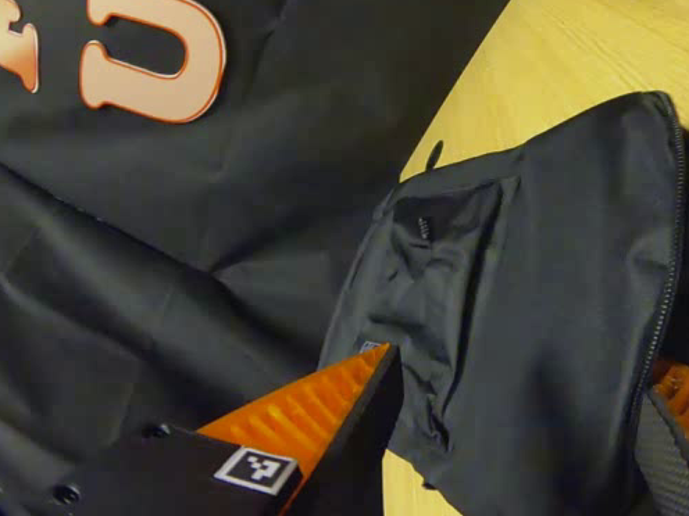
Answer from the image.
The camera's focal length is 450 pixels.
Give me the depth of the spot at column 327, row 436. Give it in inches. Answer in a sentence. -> Seen from the camera, the spot at column 327, row 436 lies at a depth of 3.9 in.
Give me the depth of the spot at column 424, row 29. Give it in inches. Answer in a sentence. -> Seen from the camera, the spot at column 424, row 29 lies at a depth of 23.3 in.
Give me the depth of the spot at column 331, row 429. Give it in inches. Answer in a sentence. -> Seen from the camera, the spot at column 331, row 429 lies at a depth of 4.0 in.
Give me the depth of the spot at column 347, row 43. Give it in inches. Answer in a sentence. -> Seen from the camera, the spot at column 347, row 43 lies at a depth of 24.5 in.
